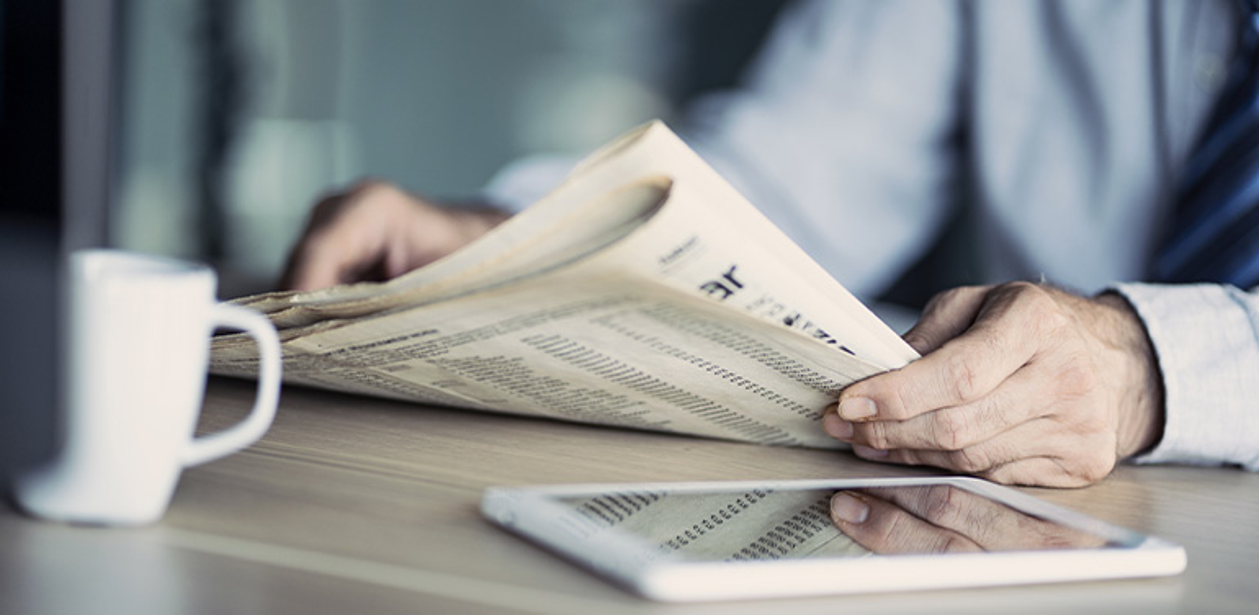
Could you estimate how far the tablet is from the camera?
approx. 58.8cm
Quick one: depth of the white coffee mug?
approx. 55.1cm
Estimate the distance from the camera to the spot at (x=1016, y=349).
approx. 74.6cm
I want to know how far the tablet near (x=819, y=542) is from the white coffee mug near (x=139, y=388).
approx. 23.6cm
Depth to the folded newspaper, please.
approx. 66.8cm
Of the two, the spot at (x=700, y=339) and the spot at (x=170, y=404), which one is farther back?
the spot at (x=700, y=339)
Can you tell how far the spot at (x=1168, y=408) is from the camera?
approx. 83.2cm
